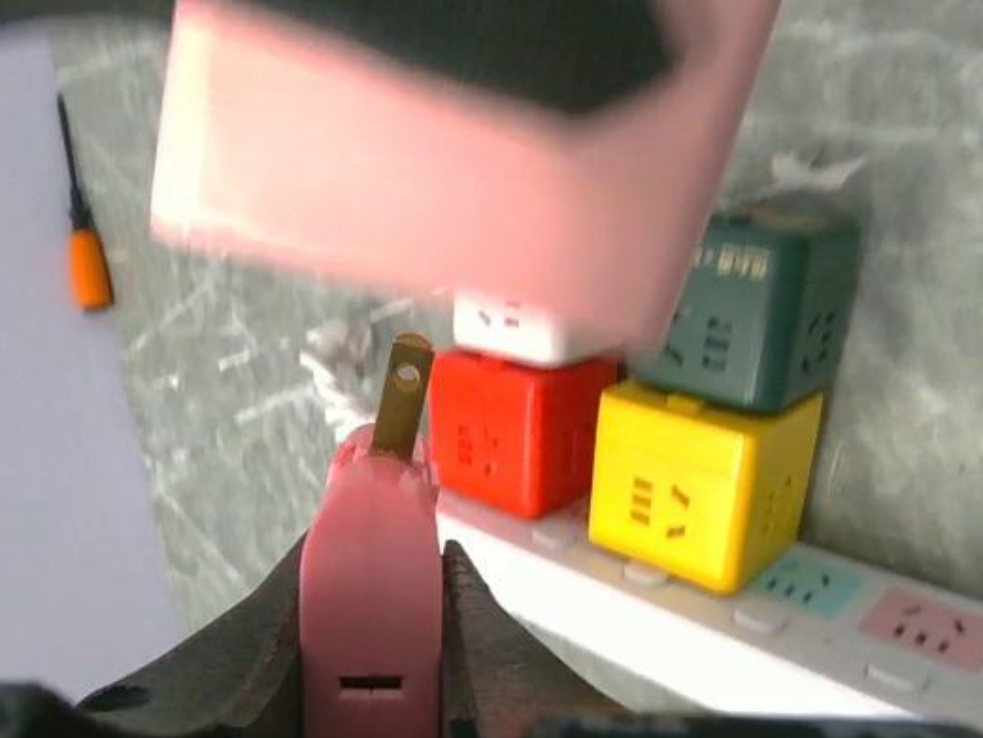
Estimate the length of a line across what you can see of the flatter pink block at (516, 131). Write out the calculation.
True size ≈ 5.8 cm
Endpoints: (171, 51), (719, 178)
Size in the image = sqrt((719 - 171)^2 + (178 - 51)^2) = 563 px
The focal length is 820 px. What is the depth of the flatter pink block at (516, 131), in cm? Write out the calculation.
Depth = focal length * true size / size in the image = 820 * 5.8 / 563 = 8.4 cm
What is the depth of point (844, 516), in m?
0.30
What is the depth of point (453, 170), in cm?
8.3
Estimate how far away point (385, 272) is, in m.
0.09
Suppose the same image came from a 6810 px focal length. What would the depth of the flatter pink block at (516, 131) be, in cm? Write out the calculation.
Depth = focal length * true size / size in the image = 6810 * 5.8 / 563 = 70.2 cm
